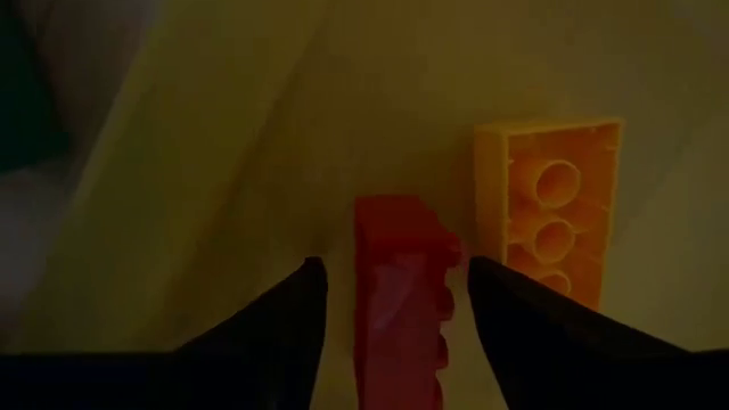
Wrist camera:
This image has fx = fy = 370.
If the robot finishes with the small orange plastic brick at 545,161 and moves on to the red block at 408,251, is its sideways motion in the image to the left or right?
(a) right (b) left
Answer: b
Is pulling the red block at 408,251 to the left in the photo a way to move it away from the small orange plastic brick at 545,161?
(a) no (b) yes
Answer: b
